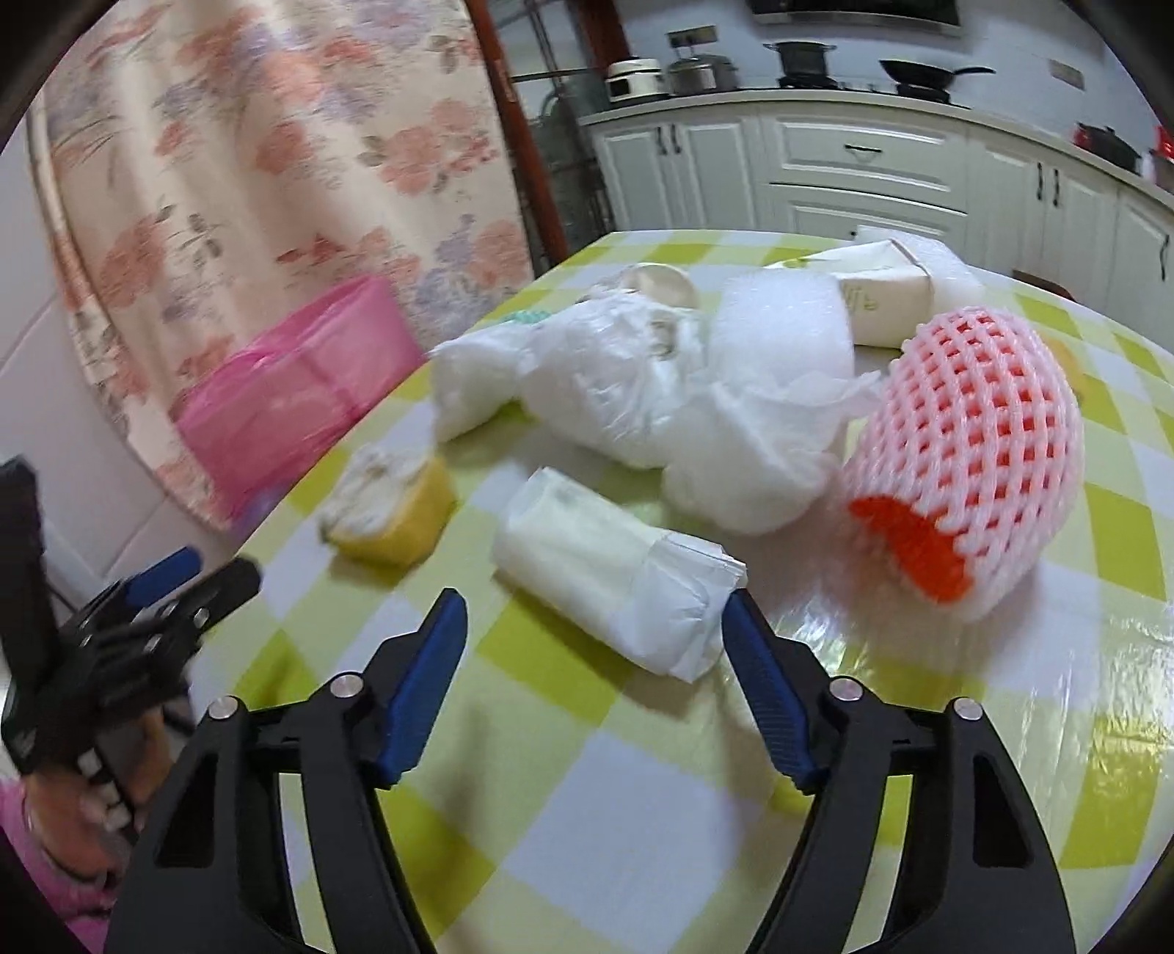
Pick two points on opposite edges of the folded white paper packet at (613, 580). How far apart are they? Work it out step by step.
True size ≈ 3.9 cm
Opposite edges: (589, 634), (641, 521)
Size in the image = √((641 - 589)² + (634 - 521)²) = 124 px
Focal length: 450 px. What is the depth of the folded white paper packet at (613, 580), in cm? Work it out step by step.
Distance = focal length × true size / size in the image = 450 × 3.9 / 124 = 14.2 cm
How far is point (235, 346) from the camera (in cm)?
41.5
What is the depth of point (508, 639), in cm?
15.8
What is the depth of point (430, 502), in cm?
20.0
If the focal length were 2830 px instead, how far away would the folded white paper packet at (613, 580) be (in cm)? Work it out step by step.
Distance = focal length × true size / size in the image = 2830 × 3.9 / 124 = 89.0 cm
